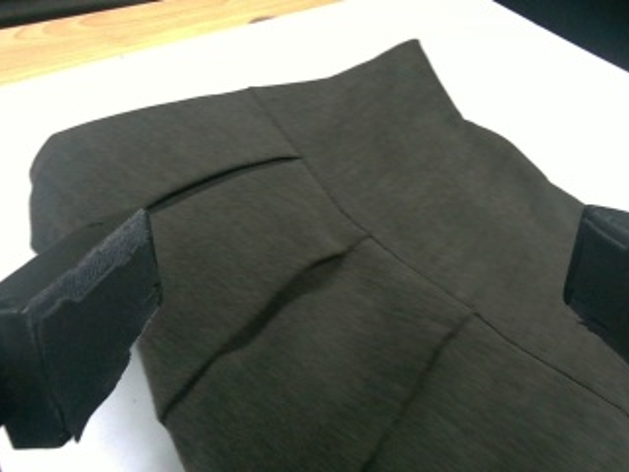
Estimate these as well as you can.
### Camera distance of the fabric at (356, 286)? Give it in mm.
153 millimetres

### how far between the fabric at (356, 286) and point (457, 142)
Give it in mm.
114 millimetres

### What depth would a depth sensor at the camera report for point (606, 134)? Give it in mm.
330 millimetres

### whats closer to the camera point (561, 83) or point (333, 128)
point (333, 128)

